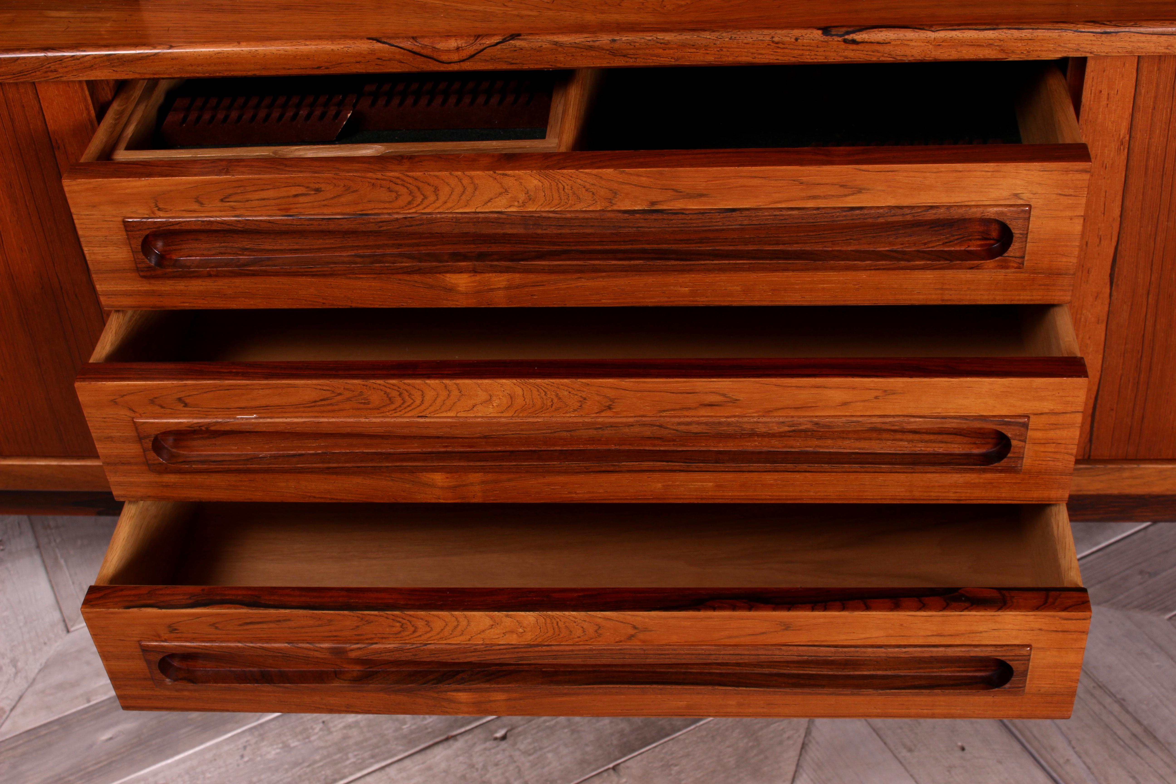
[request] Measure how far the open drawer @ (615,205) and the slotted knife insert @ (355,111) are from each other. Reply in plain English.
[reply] Just about 21.2 cm.
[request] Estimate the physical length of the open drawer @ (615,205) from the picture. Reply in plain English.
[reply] About 56.7 cm.
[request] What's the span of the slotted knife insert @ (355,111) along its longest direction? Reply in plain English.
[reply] It comes to about 24.1 cm.
